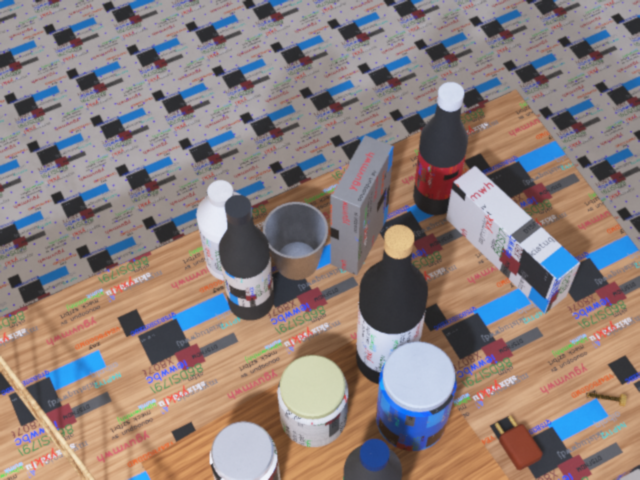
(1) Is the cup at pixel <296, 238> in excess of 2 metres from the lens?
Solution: Nope.
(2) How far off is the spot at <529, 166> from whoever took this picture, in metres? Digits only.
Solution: 1.52
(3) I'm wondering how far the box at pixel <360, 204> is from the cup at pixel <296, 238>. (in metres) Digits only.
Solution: 0.18
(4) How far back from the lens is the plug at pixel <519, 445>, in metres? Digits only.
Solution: 1.30
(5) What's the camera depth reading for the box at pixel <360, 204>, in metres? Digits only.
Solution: 1.29
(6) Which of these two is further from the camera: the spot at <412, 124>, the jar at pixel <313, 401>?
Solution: spot at <412, 124>
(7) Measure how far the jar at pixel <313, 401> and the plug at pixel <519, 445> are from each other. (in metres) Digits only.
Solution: 0.26
